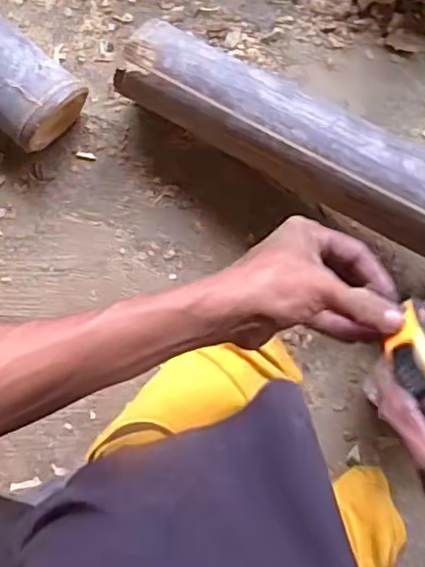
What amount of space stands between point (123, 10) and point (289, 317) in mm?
359

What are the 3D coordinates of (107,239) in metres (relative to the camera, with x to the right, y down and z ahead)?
(-0.102, -0.044, 0.566)

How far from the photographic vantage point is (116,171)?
555 mm

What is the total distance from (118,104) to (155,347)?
298 mm

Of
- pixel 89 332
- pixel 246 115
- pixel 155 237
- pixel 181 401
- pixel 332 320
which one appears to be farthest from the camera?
pixel 155 237

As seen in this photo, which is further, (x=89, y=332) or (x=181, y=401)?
(x=181, y=401)

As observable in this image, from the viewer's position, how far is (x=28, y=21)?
536 millimetres

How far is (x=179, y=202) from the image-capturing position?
1.831 feet

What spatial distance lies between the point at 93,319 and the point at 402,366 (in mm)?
184

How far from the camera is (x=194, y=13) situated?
52.9 cm

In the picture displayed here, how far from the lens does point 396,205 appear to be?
455mm

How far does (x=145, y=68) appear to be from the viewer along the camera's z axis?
465mm

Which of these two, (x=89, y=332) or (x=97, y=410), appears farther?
(x=97, y=410)

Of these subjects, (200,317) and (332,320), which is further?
(332,320)

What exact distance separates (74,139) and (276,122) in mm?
216

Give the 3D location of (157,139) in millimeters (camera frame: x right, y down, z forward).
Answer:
(-53, -138, 547)

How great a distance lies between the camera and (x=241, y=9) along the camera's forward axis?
1.734 ft

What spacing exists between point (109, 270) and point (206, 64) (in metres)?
0.222

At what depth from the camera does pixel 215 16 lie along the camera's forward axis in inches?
20.85

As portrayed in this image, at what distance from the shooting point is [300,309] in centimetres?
35.5

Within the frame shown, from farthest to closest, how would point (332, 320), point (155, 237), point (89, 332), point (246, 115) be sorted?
point (155, 237) → point (246, 115) → point (332, 320) → point (89, 332)

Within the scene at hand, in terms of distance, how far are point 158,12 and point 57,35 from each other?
10.3 cm

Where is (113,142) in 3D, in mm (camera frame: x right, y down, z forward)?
(-97, -138, 556)
